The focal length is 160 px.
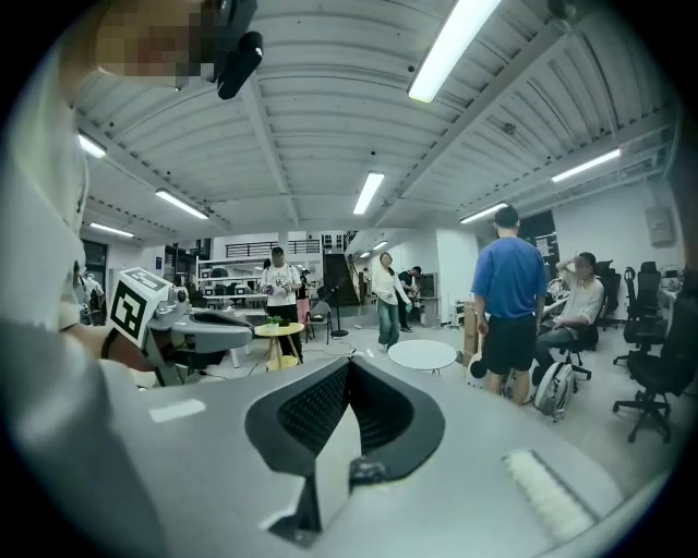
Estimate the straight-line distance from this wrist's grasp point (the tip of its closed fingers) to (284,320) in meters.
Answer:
1.988

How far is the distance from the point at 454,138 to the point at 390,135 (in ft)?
2.377

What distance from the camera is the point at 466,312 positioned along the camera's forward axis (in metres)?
1.781

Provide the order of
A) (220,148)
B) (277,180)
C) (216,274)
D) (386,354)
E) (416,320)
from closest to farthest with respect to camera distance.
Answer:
(220,148)
(277,180)
(386,354)
(216,274)
(416,320)

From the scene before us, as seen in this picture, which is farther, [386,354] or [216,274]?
[216,274]

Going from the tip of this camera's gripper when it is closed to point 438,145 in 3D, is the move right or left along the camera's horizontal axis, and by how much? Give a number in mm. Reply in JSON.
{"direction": "right", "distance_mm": 1102}

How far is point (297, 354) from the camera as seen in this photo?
2.016 metres

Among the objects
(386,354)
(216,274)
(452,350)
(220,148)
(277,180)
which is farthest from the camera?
(216,274)

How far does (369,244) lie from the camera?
17.402 ft

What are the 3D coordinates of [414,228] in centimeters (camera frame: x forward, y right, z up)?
(451.9, 190.1, 138.7)

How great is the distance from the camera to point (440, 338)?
2.886 meters

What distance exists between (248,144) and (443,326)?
4.923m

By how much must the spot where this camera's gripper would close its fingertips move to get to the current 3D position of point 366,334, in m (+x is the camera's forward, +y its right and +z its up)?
(3.581, 0.407, -1.303)

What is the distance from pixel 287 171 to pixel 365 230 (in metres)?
2.646

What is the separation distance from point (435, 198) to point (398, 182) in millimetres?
1084

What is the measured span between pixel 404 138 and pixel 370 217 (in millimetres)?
2624

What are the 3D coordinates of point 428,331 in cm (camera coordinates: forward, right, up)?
(337.6, 175.0, -125.7)

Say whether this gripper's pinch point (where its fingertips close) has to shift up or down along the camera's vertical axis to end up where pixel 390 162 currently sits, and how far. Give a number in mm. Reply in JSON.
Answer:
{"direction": "up", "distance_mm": 1696}

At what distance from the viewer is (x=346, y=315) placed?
4.504 metres

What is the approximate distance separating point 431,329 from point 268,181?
4438 millimetres

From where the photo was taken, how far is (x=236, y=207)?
3.117 meters

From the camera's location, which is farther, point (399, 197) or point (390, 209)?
point (390, 209)

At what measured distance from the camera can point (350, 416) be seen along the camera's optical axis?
1222 mm

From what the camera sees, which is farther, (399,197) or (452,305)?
(452,305)

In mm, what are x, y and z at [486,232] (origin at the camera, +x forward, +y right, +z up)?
(3880, 3972, 1250)

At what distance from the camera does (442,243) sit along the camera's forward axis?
12.004 ft

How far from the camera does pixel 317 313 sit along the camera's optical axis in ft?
11.215
